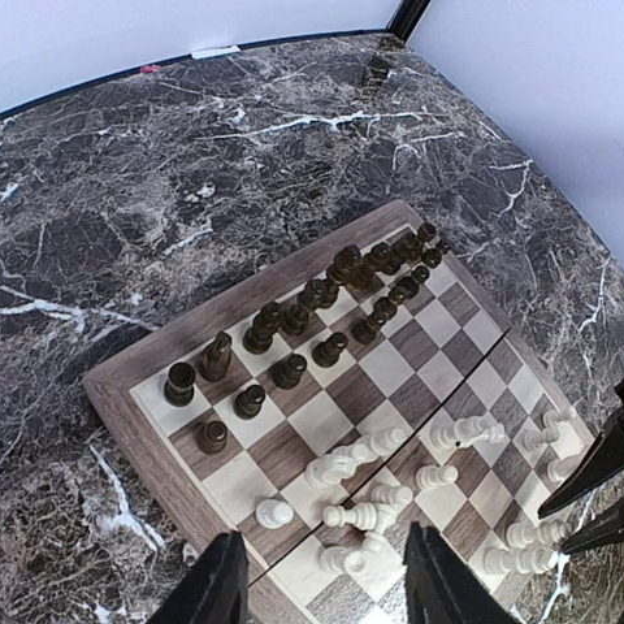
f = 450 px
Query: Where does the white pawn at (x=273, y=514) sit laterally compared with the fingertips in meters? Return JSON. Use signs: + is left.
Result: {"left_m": 0.024}
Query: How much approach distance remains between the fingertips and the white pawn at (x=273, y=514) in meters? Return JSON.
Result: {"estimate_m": 0.083}
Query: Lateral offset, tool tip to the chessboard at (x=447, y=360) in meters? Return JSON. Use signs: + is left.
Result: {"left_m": -0.090}
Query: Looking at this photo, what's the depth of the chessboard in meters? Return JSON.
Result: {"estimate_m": 0.308}
